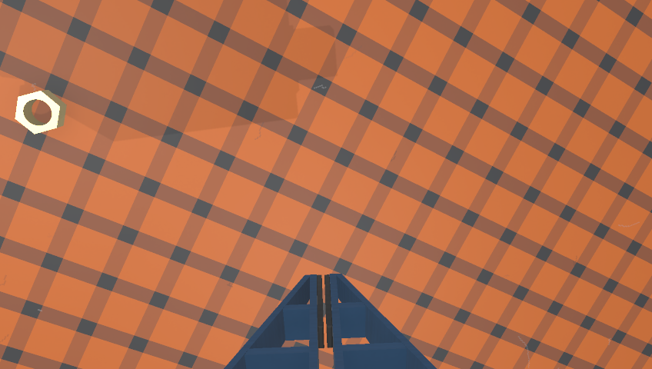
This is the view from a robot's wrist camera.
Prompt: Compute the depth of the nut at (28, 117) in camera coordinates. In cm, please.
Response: about 16.1 cm

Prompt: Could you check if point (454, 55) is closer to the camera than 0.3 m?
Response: yes

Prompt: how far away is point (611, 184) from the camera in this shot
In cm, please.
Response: about 21.2 cm

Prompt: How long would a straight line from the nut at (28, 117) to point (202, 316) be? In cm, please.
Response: about 9.7 cm

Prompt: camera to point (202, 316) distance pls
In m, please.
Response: about 0.193 m

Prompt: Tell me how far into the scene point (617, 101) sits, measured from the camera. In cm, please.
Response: about 20.3 cm

